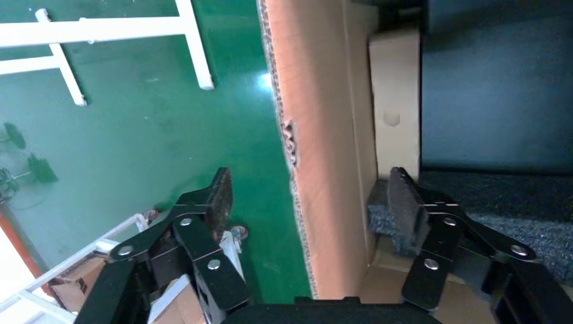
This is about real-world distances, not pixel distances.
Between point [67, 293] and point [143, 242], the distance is 168cm.
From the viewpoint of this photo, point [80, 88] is 164cm away.
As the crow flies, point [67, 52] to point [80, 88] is 19cm.
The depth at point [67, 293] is 135cm.
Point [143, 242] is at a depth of 10cm.
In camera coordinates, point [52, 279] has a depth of 138cm.
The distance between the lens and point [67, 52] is 156cm.
